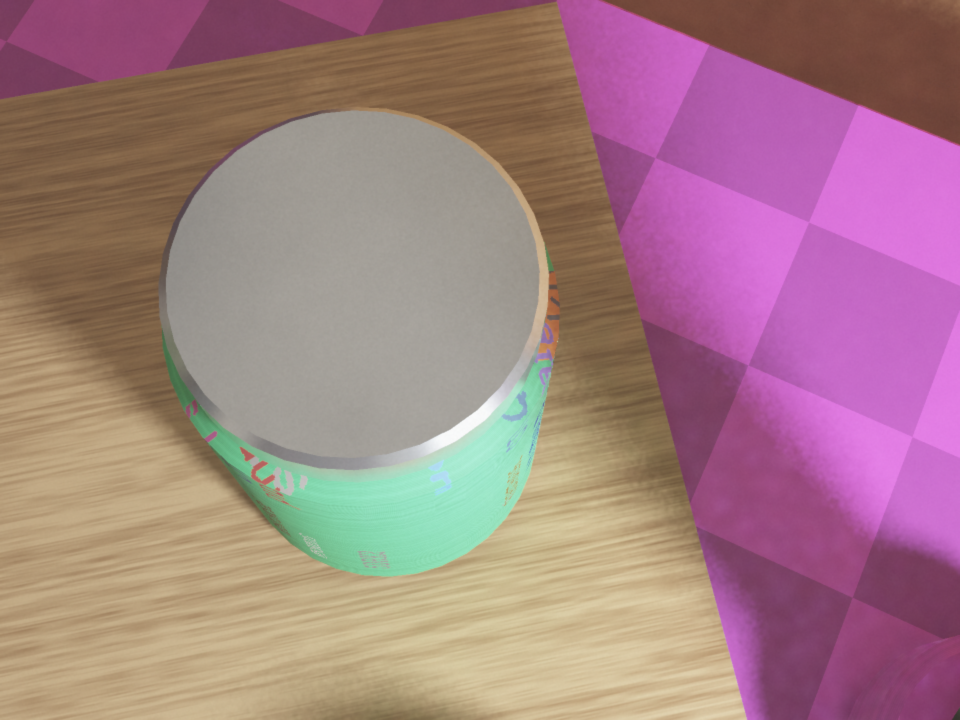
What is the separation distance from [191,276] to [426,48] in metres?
0.189

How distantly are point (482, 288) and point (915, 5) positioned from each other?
0.589 metres

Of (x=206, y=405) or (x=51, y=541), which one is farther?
(x=51, y=541)

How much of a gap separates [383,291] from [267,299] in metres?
0.024

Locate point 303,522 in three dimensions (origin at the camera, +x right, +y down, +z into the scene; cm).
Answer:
(-4.2, 3.8, 29.7)

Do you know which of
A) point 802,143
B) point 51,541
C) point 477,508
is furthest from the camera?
point 802,143

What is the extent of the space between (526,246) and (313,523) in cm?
8.5

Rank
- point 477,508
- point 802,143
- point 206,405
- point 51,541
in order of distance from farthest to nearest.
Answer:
point 802,143 → point 51,541 → point 477,508 → point 206,405

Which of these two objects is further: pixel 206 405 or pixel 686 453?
pixel 686 453

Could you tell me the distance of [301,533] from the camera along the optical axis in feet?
1.046

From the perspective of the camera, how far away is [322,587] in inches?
14.40

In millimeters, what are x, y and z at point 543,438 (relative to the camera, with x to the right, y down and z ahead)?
(19, 24, 380)

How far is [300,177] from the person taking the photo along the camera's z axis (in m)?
0.268

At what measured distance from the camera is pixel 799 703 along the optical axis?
35.8 cm

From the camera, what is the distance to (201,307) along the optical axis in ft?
0.848

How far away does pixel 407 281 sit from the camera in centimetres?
26.1

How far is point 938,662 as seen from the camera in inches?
12.90

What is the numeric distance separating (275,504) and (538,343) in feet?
0.246

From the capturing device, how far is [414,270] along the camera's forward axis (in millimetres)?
261

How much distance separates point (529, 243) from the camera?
264 millimetres

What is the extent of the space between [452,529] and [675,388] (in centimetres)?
10.2

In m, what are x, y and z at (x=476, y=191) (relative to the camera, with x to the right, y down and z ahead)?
(-0.001, -0.036, 0.267)
